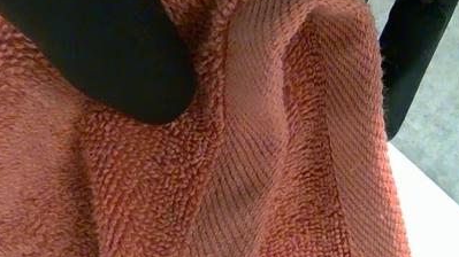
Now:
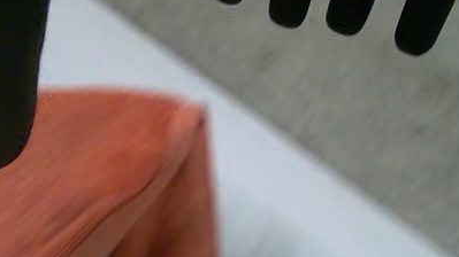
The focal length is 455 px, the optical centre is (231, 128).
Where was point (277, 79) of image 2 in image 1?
[418, 104]
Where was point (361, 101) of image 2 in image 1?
out of view
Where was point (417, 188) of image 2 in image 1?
out of view
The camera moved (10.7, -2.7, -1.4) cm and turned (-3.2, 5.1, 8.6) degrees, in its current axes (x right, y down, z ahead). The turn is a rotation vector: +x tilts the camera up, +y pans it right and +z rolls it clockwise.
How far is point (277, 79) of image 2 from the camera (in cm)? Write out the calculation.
Same point in image 1: (418, 104)
Lens distortion: small
Corrected for the turn = (418, 104) rotated by (3.2, -5.1, -8.6) degrees = (366, 56)
Shift in x = 366 − 277 = 89 px
Pixels from centre = 366 − 231 = 135 px
Depth = (focal length × move right − pixels from centre × move ahead) ÷ shift = (455 × 10.7 − 135 × (-1.4)) ÷ 89 = (4868.5 − (-189)) ÷ 89 = 5057.5 ÷ 89 = 56.8 cm
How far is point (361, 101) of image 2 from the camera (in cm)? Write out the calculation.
Same point in image 1: out of view, so can't triangulate
Estimated depth ≈ 53.6 cm
